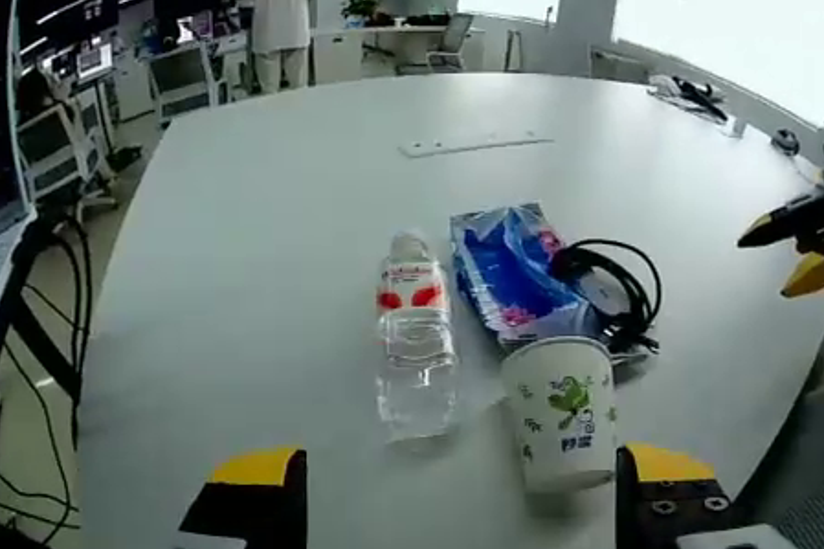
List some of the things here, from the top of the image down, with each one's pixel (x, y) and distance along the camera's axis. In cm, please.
gray mesh chair: [446, 57], 284.7 cm
gray mesh chair: [604, 65], 210.7 cm
gray mesh chair: [182, 79], 171.6 cm
white power strip: [490, 140], 63.9 cm
blue plastic packet: [501, 256], 33.9 cm
black coiled cable: [623, 331], 29.0 cm
clear plastic bottle: [417, 373], 22.7 cm
white paper cup: [560, 393], 20.4 cm

